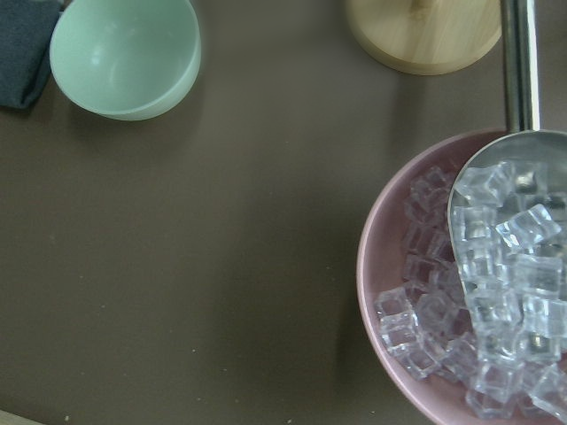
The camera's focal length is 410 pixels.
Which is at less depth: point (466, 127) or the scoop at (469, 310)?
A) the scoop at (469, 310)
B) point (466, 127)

A)

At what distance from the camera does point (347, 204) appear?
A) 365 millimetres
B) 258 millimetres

A)

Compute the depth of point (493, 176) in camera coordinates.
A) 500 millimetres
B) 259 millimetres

B)

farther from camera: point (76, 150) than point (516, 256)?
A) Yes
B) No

A)

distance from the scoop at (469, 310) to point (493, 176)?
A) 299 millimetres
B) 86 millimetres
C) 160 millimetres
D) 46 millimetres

B)

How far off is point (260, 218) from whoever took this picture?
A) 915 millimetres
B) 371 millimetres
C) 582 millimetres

B)

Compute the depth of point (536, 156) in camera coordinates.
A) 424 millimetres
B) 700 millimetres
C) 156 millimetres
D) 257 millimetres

D)

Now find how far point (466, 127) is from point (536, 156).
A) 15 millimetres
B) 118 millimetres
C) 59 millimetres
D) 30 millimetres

B)

